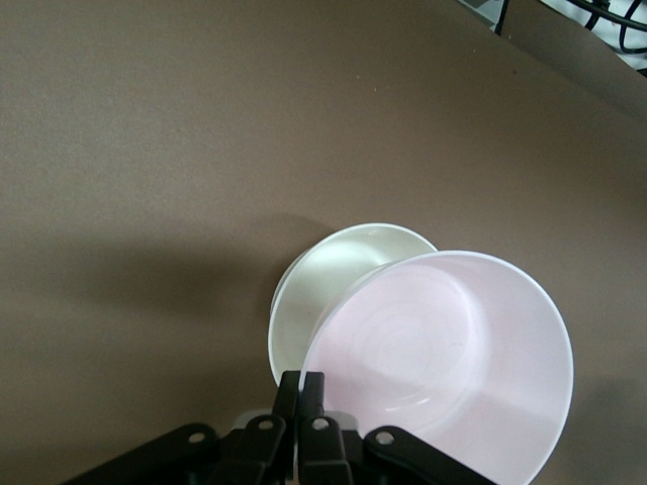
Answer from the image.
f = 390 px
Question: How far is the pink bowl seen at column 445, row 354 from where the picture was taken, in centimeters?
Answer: 19.1 cm, roughly.

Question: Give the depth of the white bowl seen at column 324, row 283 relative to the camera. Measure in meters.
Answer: I'd say 0.240 m.

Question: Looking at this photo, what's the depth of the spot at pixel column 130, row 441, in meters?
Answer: 0.212 m from the camera.

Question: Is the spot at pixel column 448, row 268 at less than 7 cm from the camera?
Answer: no

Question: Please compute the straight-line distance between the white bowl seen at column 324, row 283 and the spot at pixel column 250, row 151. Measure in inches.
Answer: I'd say 3.5 in.

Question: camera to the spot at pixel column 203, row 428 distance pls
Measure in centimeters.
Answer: 11.3 cm, roughly.

